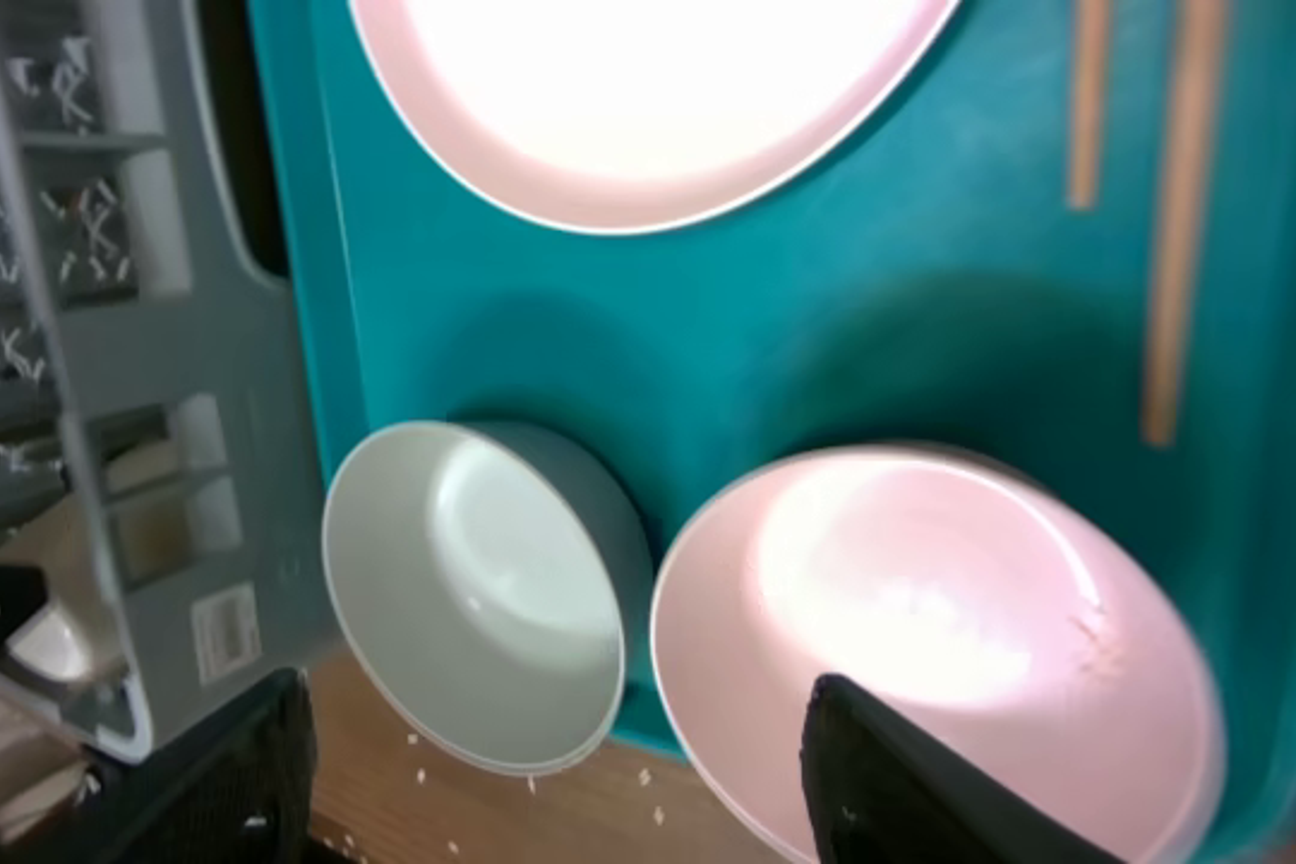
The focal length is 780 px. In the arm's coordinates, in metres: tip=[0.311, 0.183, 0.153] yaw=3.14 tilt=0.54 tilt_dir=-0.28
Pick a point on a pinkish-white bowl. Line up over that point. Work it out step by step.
Pinkish-white bowl: pixel (879, 565)
Going straight down, the gripper lands at: (788, 460)
Offset right in the picture ≈ 0.020 m
Offset up in the picture ≈ -0.039 m
Picture right, in the arm's axes = (cos(yaw), sin(yaw)) = (cos(3.14), sin(3.14)) = (-1.000, 0.002)
Picture up, in the arm's axes = (-sin(yaw), cos(yaw)) = (-0.002, -1.000)
Move = offset right × picture right + offset up × picture up = 0.020 × (-1.000, 0.002) + (-0.039) × (-0.002, -1.000) = (-0.020, 0.039) m
New position = tip + move = (0.311, 0.183) + (-0.020, 0.039) = (0.291, 0.222) m
Length of the move = √((-0.020)² + 0.039²) = 0.044 m
Lined up already (within 0.02 m)? 0.044 ≥ 0.02, so no
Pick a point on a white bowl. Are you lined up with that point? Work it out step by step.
White bowl: pixel (483, 548)
Going straight down, the gripper lands at: (788, 460)
Offset right in the picture ≈ -0.122 m
Offset up in the picture ≈ -0.069 m
Picture right, in the arm's axes = (cos(yaw), sin(yaw)) = (cos(3.14), sin(3.14)) = (-1.000, 0.002)
Picture up, in the arm's axes = (-sin(yaw), cos(yaw)) = (-0.002, -1.000)
Move = offset right × picture right + offset up × picture up = -0.122 × (-1.000, 0.002) + (-0.069) × (-0.002, -1.000) = (0.122, 0.069) m
New position = tip + move = (0.311, 0.183) + (0.122, 0.069) = (0.433, 0.252) m
Length of the move = √(0.122² + 0.069²) = 0.140 m
Lined up (within 0.02 m)? 0.140 ≥ 0.02, so no
